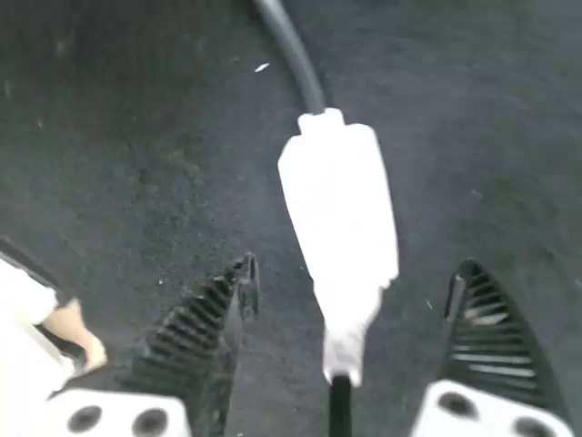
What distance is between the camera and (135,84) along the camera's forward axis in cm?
13.7

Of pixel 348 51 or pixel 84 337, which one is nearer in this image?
pixel 348 51

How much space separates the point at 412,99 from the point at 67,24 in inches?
4.32

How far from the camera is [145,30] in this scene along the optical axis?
127 mm

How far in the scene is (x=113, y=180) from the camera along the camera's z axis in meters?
0.158

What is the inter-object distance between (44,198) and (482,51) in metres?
0.165

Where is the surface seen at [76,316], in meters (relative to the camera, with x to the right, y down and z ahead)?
(-0.101, 0.050, 0.201)

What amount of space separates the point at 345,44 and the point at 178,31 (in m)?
0.050

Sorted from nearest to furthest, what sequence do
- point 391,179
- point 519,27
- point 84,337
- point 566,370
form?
point 519,27 < point 391,179 < point 566,370 < point 84,337

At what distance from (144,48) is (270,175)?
2.25 inches

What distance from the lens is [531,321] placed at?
167mm

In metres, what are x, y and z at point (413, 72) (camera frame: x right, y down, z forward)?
(0.038, -0.041, 0.123)

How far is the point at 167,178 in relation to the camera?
0.505 ft

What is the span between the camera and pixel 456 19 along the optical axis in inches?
4.51

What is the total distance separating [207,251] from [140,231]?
1.12 inches

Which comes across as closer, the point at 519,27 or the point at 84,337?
the point at 519,27

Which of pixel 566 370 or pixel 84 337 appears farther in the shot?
pixel 84 337

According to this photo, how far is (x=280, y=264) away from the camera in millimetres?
168

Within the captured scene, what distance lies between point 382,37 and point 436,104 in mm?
26

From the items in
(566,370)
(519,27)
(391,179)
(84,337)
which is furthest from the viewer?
(84,337)

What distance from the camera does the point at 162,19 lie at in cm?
12.5

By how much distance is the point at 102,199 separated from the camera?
16.3cm

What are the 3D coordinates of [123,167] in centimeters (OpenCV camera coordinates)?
(-6.0, -1.6, 15.4)
